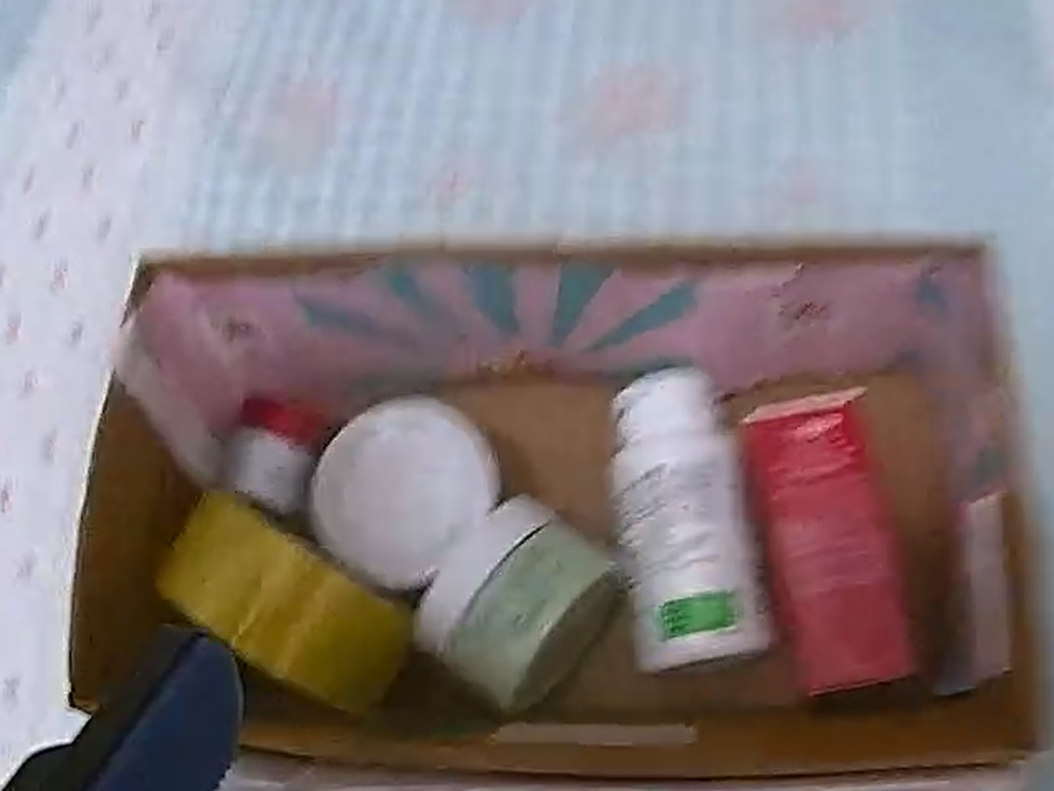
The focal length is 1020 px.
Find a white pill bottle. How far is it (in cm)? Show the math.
Position in the image: (680, 518)
Opposite edges: (656, 370), (709, 660)
Size in the image = √((709 − 656)² + (660 − 370)²) = 295 px
Physical size ≈ 10.8 cm
Depth = focal length × physical size / size in the image = 1020 × 10.8 / 295 = 37.3 cm
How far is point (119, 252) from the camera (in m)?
0.470
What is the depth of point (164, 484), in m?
0.352
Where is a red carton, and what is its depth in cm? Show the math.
Position in the image: (828, 540)
Opposite edges: (800, 398), (858, 689)
Size in the image = √((858 − 800)² + (689 − 398)²) = 297 px
Physical size ≈ 10.7 cm
Depth = focal length × physical size / size in the image = 1020 × 10.7 / 297 = 36.7 cm
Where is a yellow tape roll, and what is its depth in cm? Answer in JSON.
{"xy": [240, 578], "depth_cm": 31.0}
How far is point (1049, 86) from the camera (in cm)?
45.3
